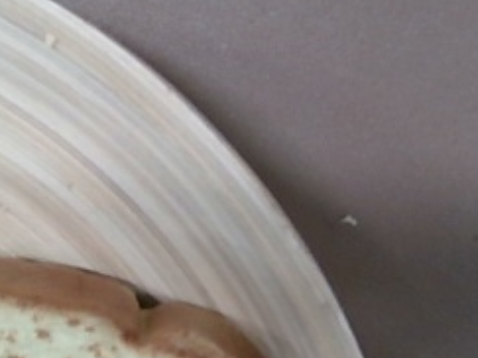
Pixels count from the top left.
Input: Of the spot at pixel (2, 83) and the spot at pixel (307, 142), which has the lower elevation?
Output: The spot at pixel (307, 142) is lower.
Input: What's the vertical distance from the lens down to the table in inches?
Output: It's 7 in up.
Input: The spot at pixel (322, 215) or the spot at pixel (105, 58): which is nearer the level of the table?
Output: The spot at pixel (322, 215) is lower.
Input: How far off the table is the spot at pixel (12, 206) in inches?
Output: It's 1 in up.
